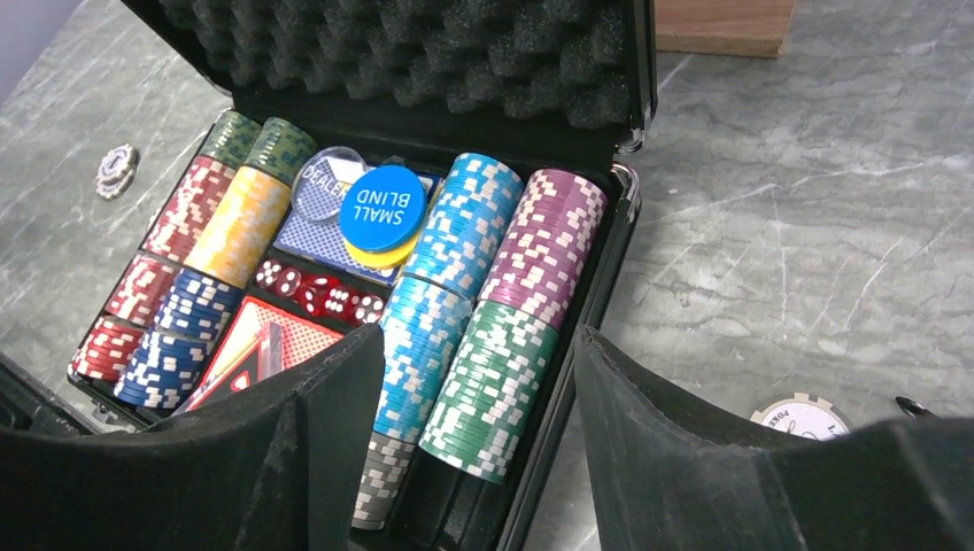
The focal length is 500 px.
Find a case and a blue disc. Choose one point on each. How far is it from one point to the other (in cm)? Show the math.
Case: pixel (420, 80), depth ≈ 25.8 cm
Blue disc: pixel (384, 206), depth ≈ 26.2 cm
Offset across the image ≈ 6.8 cm
Depth offset = 26.2 − 25.8 = 0.4 cm
Total distance = √(offset across the image² + depth offset²) = √(6.8² + 0.4²) = 6.8 cm
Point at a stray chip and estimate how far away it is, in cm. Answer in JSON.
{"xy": [803, 413], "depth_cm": 20.0}
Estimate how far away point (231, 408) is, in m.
0.084
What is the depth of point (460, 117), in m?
0.263
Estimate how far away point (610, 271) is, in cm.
22.3
